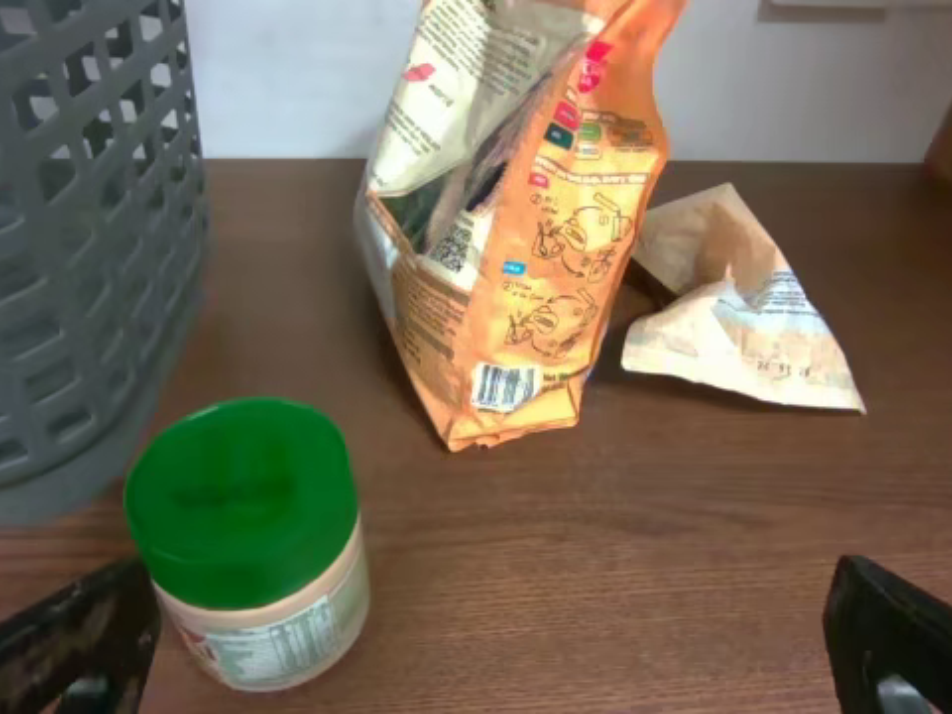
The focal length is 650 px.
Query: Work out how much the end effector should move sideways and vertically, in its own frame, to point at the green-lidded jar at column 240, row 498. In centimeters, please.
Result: 7.6 cm left; 4.6 cm down
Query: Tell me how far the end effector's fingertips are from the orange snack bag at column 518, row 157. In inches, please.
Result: approximately 7.7 in
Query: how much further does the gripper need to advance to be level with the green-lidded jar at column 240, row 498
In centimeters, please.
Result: approximately 8.2 cm
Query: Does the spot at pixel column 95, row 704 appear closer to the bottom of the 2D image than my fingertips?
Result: yes
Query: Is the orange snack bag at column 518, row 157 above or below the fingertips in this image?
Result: above
